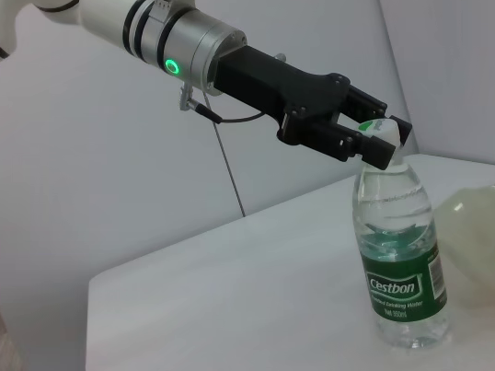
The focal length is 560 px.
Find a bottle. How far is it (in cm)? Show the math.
Pixel: (400, 271)
Edges: (373, 120), (418, 347)
Size in the image = √((418 − 373)² + (347 − 120)²) = 231 px
Physical size ≈ 17.6 cm
Distance from the camera = focal length × physical size ÷ size in the image = 560 × 17.6 ÷ 231 = 42.7 cm
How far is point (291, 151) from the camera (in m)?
0.943
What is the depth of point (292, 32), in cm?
92.2
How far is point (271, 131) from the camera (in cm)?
92.9
